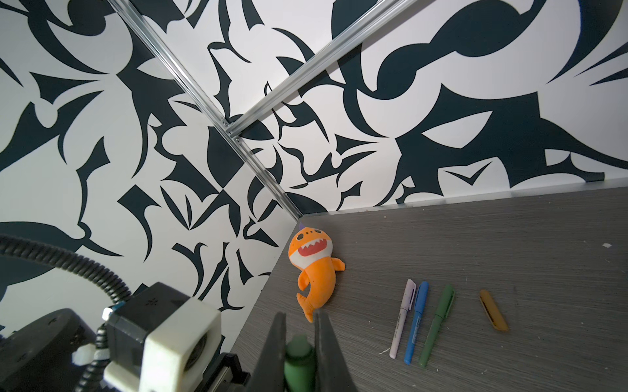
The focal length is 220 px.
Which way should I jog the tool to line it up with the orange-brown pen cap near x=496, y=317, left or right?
Confirmed: right.
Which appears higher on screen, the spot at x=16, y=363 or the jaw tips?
In the 2D image, the jaw tips appear higher than the spot at x=16, y=363.
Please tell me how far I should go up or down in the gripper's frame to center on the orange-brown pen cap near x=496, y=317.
You'd move 20.9 cm down.
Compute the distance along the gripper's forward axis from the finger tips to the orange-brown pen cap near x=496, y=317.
About 15.3 cm.
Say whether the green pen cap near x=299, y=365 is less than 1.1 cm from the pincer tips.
no
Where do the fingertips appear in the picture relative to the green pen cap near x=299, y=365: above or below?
In the picture, the fingertips are above the green pen cap near x=299, y=365.
